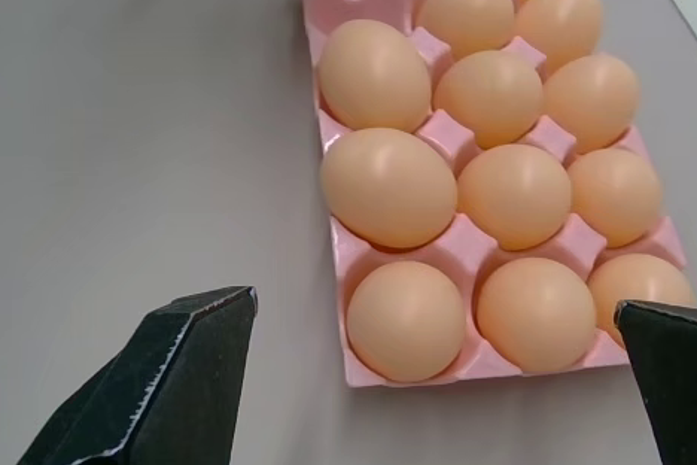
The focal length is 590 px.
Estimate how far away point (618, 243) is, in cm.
22.5
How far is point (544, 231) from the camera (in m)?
0.21
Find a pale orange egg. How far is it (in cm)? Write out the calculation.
Position in the image: (533, 304)
Endpoints: (495, 271), (580, 356)
Size in the image = sqrt((580 - 495)^2 + (356 - 271)^2) = 120 px
Real size: about 4.0 cm
Distance from the camera = focal length * real size / size in the image = 590 * 4.0 / 120 = 19.7 cm
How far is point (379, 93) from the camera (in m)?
0.21
